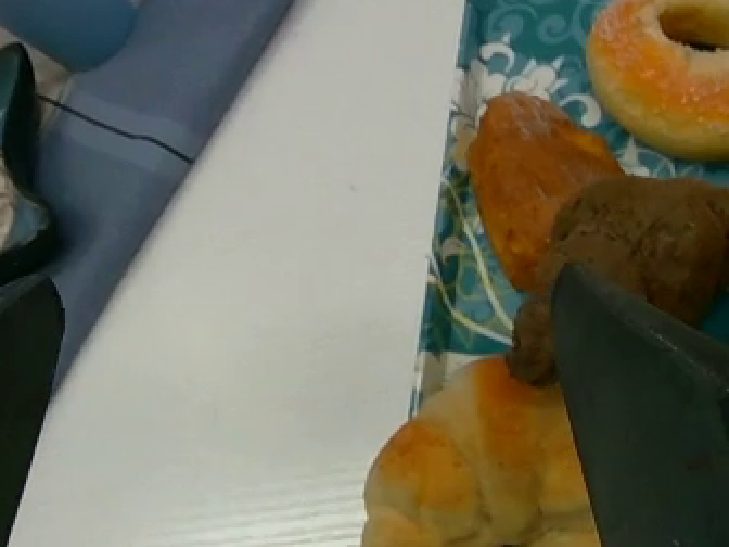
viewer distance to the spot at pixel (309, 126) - 42.6 centimeters
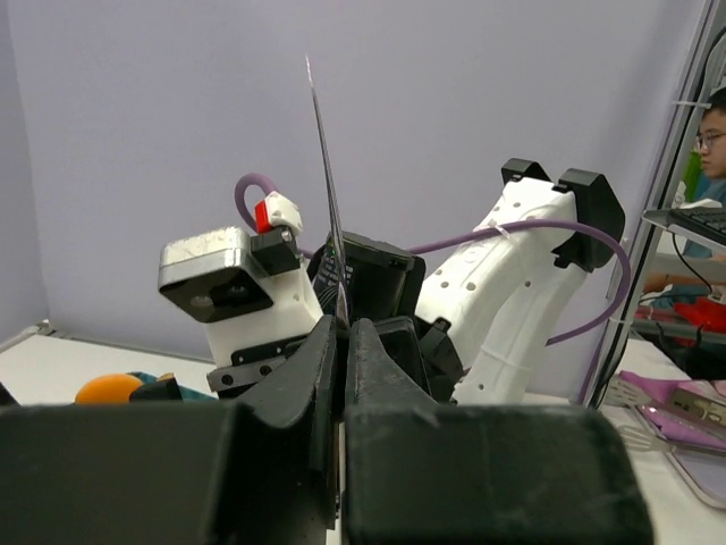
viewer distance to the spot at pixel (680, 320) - 121.6 centimeters
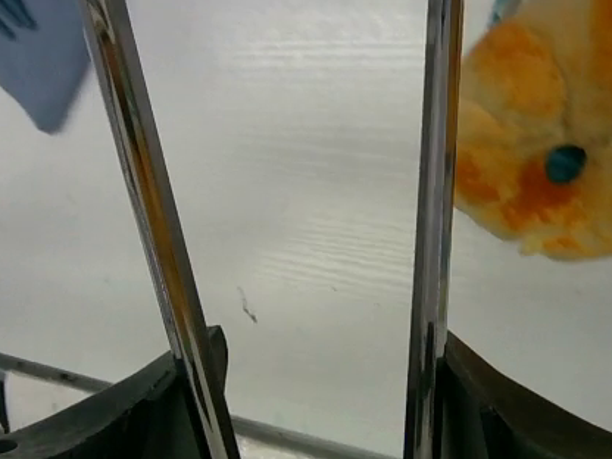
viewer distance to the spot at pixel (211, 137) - 32.4 centimeters
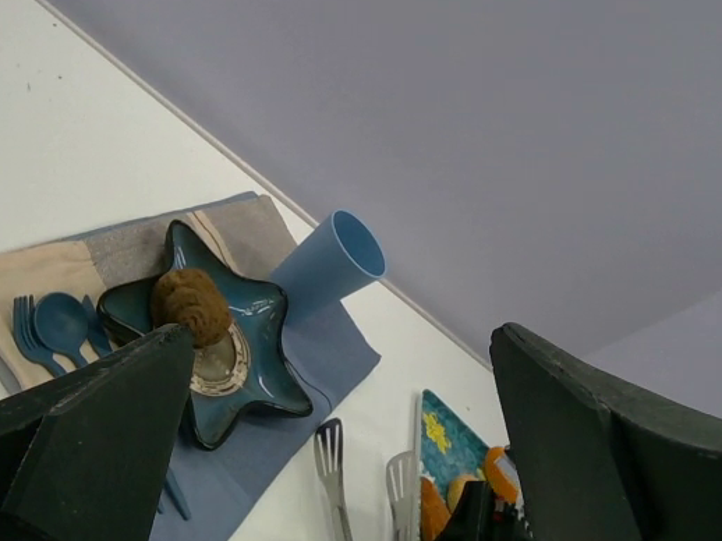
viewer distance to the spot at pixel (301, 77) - 69.2 centimeters
